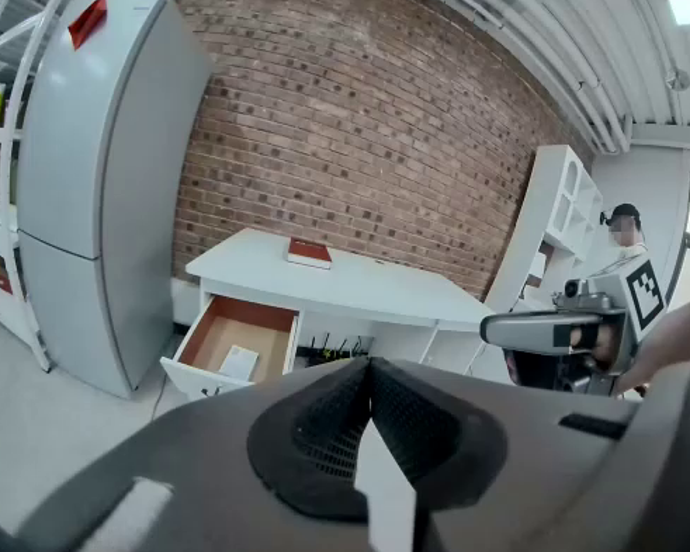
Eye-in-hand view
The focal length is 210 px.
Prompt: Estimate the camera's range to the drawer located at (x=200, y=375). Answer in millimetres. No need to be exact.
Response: 457mm from the camera.

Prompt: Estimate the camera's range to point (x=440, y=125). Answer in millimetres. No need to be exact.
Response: 1024mm from the camera.

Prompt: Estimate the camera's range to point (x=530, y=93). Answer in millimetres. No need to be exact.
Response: 970mm from the camera.

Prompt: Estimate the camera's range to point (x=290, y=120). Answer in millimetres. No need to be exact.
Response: 911mm from the camera.

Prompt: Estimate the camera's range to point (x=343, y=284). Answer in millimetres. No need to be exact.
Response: 768mm from the camera.

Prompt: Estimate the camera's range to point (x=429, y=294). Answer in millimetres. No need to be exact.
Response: 926mm from the camera.

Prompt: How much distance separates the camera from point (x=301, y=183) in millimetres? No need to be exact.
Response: About 1048mm.

